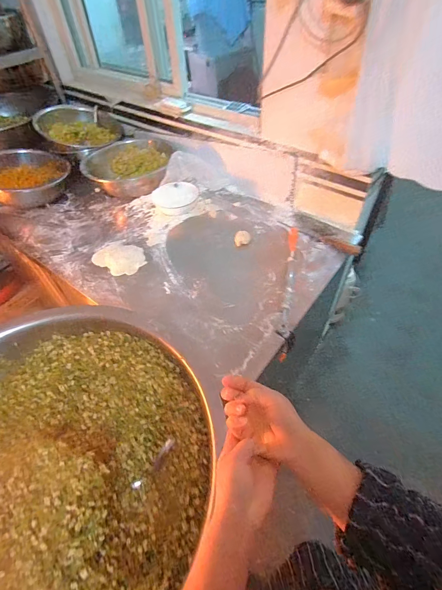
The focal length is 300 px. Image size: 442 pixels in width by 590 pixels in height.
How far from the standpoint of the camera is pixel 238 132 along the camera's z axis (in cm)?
112.9

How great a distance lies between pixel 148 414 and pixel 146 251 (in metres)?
0.529

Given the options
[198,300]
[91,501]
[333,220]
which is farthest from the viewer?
[333,220]

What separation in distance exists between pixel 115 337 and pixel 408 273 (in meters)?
1.325

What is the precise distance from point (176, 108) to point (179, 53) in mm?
195

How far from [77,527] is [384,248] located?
1.577m

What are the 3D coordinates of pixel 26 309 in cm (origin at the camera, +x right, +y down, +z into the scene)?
(-110.2, 8.3, 172.1)

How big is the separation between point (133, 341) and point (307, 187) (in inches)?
29.93

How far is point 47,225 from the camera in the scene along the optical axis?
45.55 inches

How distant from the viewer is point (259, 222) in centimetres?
106.1

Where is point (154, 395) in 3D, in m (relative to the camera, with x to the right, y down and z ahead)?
(-0.151, 0.227, 0.686)

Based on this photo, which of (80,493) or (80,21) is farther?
(80,21)

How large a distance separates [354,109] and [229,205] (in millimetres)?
512

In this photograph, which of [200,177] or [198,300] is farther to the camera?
[200,177]

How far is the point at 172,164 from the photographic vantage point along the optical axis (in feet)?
3.814

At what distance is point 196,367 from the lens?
70.9 cm

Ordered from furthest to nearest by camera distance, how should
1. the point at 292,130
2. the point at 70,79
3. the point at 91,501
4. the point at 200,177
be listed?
the point at 70,79, the point at 200,177, the point at 292,130, the point at 91,501

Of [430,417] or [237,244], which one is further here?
[430,417]

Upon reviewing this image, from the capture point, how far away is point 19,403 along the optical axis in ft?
2.358

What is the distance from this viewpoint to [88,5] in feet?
4.483

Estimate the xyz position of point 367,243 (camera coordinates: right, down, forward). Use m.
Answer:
(0.774, -0.272, 1.603)

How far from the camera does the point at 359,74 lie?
72.3cm

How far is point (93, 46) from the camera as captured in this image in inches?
56.35
